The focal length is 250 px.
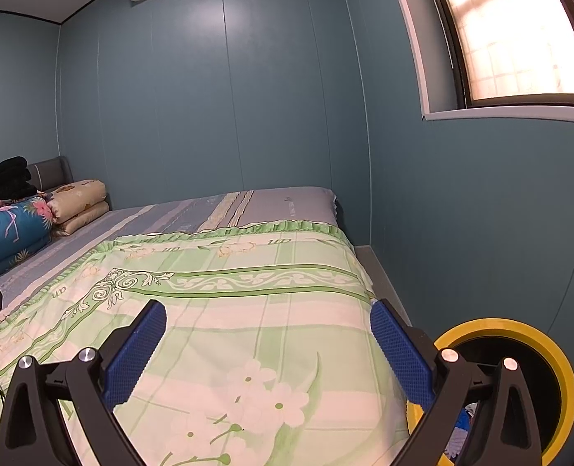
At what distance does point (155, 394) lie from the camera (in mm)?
267

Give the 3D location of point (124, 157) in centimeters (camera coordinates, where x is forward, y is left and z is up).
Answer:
(164.0, 127.8, 60.2)

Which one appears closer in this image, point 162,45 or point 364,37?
point 364,37

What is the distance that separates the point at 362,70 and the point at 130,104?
66.63 inches

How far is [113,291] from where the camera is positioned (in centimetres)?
52.6

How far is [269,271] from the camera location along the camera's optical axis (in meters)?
0.544

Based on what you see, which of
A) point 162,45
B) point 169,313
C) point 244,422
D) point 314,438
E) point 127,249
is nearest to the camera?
point 314,438

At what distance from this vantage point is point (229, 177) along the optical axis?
1.672 meters

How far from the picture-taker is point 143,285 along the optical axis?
56.1 cm

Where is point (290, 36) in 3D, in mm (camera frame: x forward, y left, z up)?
(1295, -50, 1277)

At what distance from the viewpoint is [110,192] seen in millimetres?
1749

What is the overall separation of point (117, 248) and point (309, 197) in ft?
3.144

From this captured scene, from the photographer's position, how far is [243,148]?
1595mm

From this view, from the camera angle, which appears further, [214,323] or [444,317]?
[444,317]

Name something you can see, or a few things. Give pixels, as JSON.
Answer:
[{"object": "yellow-rimmed trash bin", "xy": [545, 389]}]

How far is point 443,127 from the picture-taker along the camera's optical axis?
62.4 centimetres

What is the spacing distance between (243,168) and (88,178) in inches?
57.78

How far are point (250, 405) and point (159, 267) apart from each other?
0.520 metres
